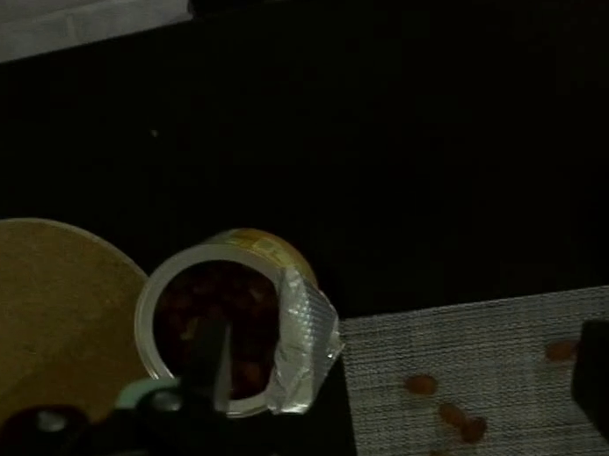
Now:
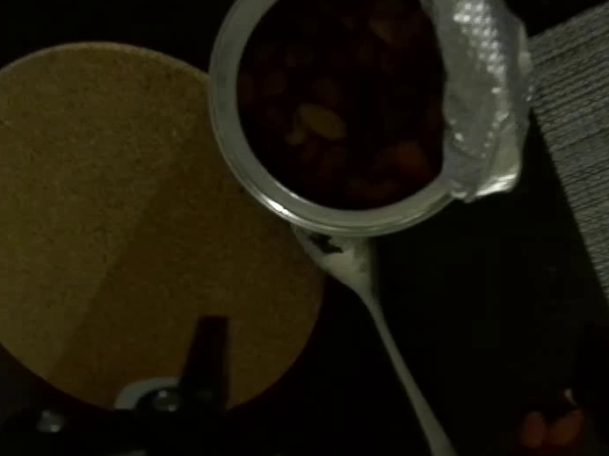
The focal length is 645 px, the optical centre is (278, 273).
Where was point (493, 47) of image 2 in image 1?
[307, 331]
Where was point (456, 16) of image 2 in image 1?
[290, 309]
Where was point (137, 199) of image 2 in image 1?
[64, 336]
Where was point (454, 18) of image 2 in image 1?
[289, 310]
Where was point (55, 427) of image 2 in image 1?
on the gripper
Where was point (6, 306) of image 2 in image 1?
out of view
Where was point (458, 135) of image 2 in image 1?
[278, 372]
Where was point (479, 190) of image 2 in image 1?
[283, 408]
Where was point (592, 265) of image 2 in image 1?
out of view
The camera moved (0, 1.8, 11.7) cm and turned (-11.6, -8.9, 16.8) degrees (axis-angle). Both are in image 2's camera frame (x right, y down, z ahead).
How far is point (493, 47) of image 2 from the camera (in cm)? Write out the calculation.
Match in image 1: (307, 331)
Lens distortion: small
With the camera's turn undone = (307, 331) rotated by (11.6, 8.9, -16.8) degrees = (405, 175)
Disparity in y = 175 - 47 = 128 px
Pixels from centre = 175 - 273 = -98 px
Depth = (focal length * move down - pixels from centre * move ahead) / disparity = (645 * 1.8 - (-98) * 11.7) / 128 = (1161 - (-1146.6)) / 128 = 2307.6 / 128 = 18.0 cm
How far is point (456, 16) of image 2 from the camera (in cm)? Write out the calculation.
Match in image 1: (290, 309)
Lens distortion: small
With the camera's turn undone = (290, 309) rotated by (11.6, 8.9, -16.8) degrees = (382, 159)
Disparity in y = 159 - 16 = 143 px
Pixels from centre = 159 - 273 = -114 px
Depth = (focal length * move down - pixels from centre * move ahead) / disparity = (645 * 1.8 - (-114) * 11.7) / 143 = (1161 - (-1333.8)) / 143 = 2494.8 / 143 = 17.4 cm
